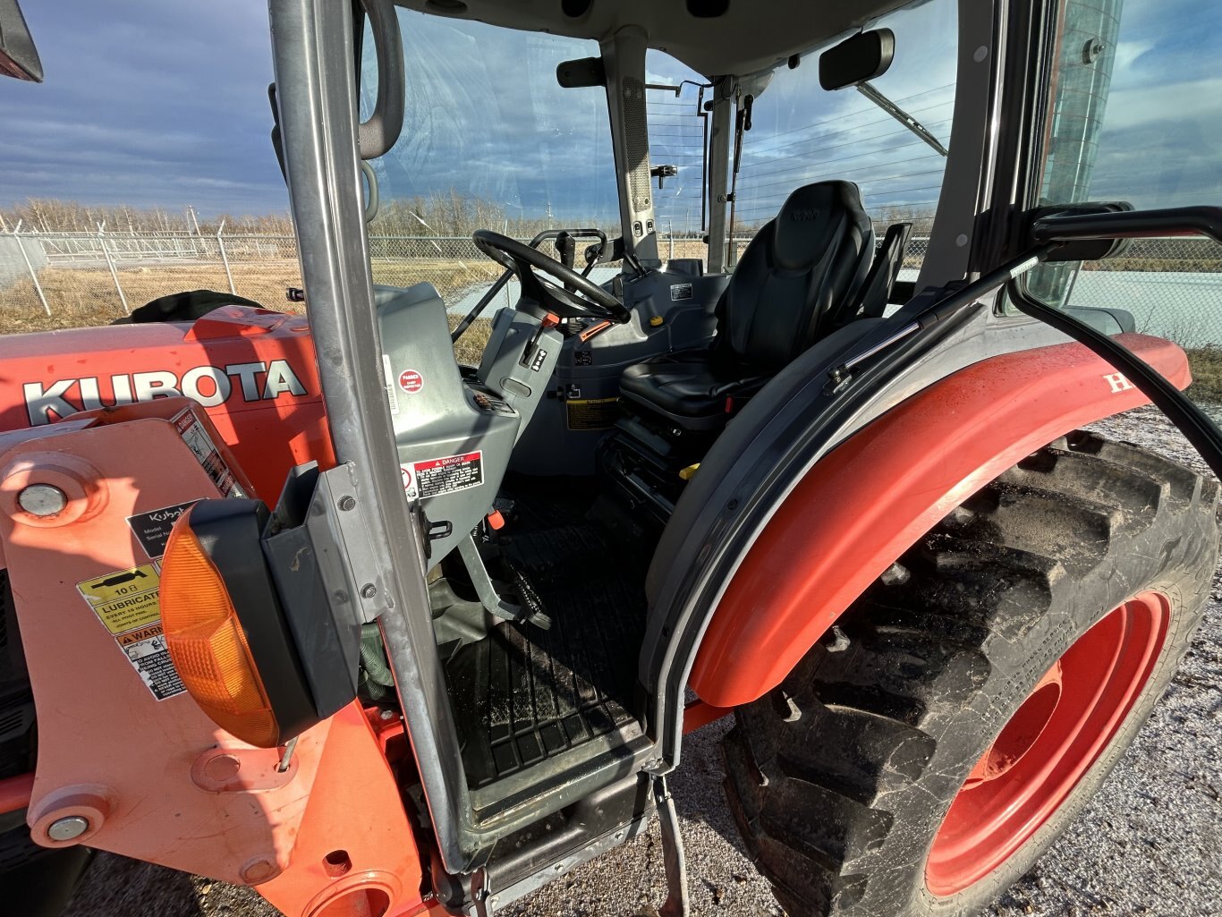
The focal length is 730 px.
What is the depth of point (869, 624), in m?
0.864
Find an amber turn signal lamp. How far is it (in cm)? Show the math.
Pixel: (230, 625)
Endpoints: (196, 505), (267, 747)
Apparent size = √((267 − 196)² + (747 − 505)²) = 252 px
Physical size ≈ 19.1 cm
Distance from the camera = focal length × physical size / apparent size = 730 × 19.1 / 252 = 55.3 cm
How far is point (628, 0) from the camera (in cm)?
159.8
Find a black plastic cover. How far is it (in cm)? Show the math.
Pixel: (312, 597)
Endpoints: (290, 472), (336, 709)
Apparent size = √((336 − 290)² + (709 − 472)²) = 241 px
Physical size ≈ 19.3 cm
Distance from the camera = focal length × physical size / apparent size = 730 × 19.3 / 241 = 58.5 cm
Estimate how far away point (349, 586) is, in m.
0.606
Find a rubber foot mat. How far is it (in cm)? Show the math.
Pixel: (554, 663)
Endpoints: (476, 787), (607, 546)
Apparent size = √((607 − 476)² + (787 − 546)²) = 274 px
Physical size ≈ 42.0 cm
Distance from the camera = focal length × physical size / apparent size = 730 × 42.0 / 274 = 111.9 cm
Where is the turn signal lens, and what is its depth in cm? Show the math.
Pixel: (210, 642)
Endpoints: (173, 524), (254, 744)
Apparent size = √((254 − 173)² + (744 − 524)²) = 234 px
Physical size ≈ 17.8 cm
Distance from the camera = focal length × physical size / apparent size = 730 × 17.8 / 234 = 55.5 cm
